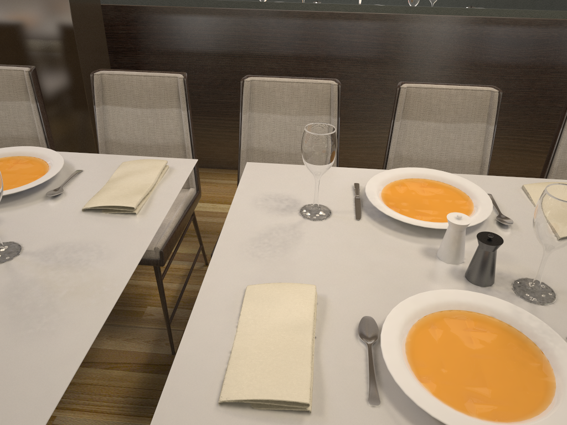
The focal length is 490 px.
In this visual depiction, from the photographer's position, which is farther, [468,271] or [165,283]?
[165,283]

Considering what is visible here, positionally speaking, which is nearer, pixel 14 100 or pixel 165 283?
pixel 14 100

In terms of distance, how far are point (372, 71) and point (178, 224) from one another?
1572 mm

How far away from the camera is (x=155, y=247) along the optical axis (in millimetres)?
1572

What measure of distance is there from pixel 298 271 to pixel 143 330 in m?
1.11

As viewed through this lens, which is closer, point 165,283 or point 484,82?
point 165,283

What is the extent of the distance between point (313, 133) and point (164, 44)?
1.98 meters

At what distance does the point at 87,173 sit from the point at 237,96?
160 cm

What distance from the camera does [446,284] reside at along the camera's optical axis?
3.32 feet

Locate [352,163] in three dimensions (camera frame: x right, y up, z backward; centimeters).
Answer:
(43, 18, -305)

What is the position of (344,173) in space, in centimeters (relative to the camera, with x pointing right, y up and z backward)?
(18, 5, -145)

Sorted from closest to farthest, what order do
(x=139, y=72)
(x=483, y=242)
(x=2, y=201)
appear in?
(x=483, y=242) → (x=2, y=201) → (x=139, y=72)

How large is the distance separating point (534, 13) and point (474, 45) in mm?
387

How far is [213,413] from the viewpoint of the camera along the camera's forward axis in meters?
0.74

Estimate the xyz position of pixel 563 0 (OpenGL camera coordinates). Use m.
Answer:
(2.54, 1.74, -4.46)

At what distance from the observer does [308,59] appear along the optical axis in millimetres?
2766

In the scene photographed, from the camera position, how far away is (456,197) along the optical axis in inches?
50.9

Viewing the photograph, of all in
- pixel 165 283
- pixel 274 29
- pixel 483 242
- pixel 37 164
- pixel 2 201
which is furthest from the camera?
pixel 274 29

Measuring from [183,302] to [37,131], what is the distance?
894 mm

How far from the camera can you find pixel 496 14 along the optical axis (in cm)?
269

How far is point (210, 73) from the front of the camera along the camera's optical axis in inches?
113

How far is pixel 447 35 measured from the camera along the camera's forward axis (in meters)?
2.64

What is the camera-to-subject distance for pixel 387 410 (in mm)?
749
